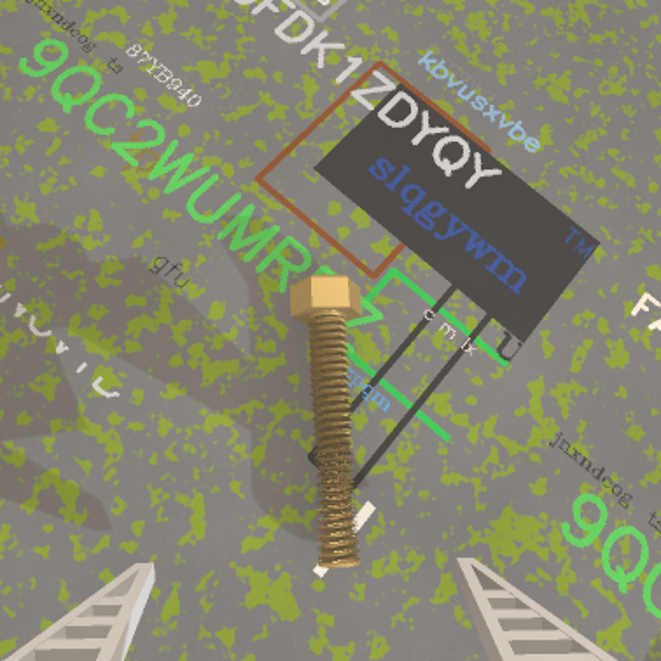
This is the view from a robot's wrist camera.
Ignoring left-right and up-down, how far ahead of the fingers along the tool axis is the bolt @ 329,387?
1.9 cm
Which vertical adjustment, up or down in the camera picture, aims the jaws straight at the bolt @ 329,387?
Up
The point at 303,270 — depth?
15.8 cm
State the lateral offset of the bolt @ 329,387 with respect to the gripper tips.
Right: 0.6 cm
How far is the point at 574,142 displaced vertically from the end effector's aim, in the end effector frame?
Up: 9.6 cm
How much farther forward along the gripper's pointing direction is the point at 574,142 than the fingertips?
7.1 cm
